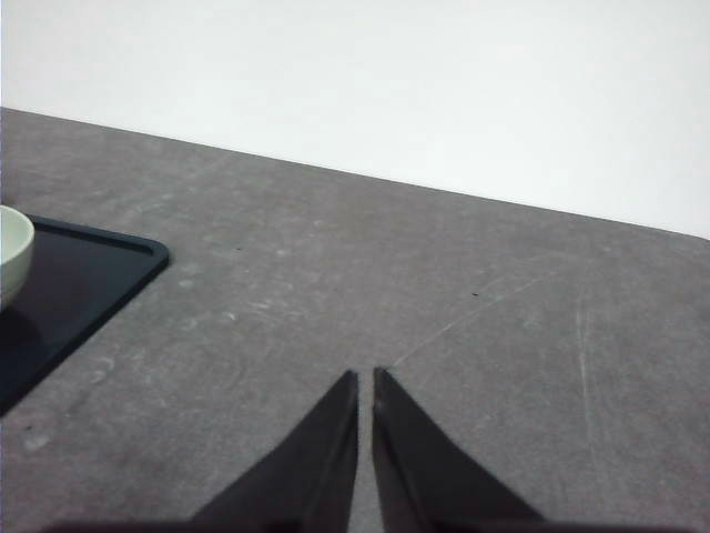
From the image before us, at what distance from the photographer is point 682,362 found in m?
0.42

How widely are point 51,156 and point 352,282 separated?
422 mm

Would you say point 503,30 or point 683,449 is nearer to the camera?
point 683,449

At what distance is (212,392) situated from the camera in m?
0.31

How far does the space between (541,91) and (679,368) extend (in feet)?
1.28

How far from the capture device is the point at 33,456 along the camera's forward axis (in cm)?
25.1

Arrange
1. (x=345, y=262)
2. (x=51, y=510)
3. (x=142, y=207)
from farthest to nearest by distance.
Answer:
(x=142, y=207) → (x=345, y=262) → (x=51, y=510)

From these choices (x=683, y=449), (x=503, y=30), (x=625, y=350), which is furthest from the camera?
(x=503, y=30)

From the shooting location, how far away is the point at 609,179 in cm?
69.5

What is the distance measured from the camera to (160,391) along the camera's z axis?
30.4cm

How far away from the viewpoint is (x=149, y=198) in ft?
1.79

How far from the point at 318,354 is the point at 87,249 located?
22.8 centimetres

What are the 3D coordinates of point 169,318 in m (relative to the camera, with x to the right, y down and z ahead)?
(-0.142, 0.039, 0.367)

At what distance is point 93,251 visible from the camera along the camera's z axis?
1.396 ft

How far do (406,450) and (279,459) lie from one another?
21 millimetres

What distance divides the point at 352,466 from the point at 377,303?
327 mm

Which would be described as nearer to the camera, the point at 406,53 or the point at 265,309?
the point at 265,309

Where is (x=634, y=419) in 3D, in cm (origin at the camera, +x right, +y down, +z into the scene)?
(18.6, 10.7, 34.9)

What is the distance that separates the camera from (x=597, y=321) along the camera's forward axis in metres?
0.46

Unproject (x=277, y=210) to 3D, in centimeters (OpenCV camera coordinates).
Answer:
(-9.9, -6.3, 57.2)

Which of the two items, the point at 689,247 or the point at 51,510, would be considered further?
the point at 689,247

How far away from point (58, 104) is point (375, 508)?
0.75 metres

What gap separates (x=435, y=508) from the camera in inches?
2.72
